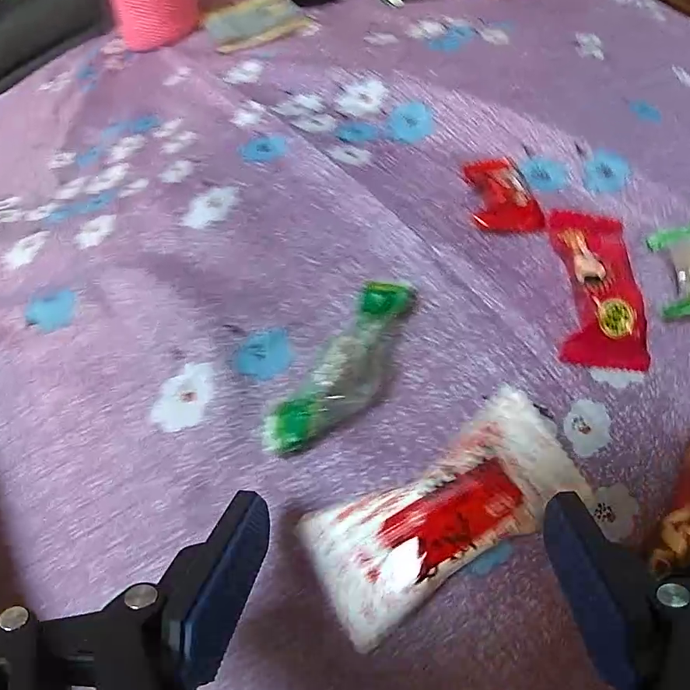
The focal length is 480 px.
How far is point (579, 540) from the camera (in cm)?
9.2
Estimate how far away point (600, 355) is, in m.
0.155
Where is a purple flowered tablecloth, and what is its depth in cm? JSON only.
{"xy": [334, 160], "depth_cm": 20.5}
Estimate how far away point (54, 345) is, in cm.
15.9
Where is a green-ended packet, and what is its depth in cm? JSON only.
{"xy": [337, 370], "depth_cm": 13.9}
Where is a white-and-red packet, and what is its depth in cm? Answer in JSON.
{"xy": [443, 534], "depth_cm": 12.1}
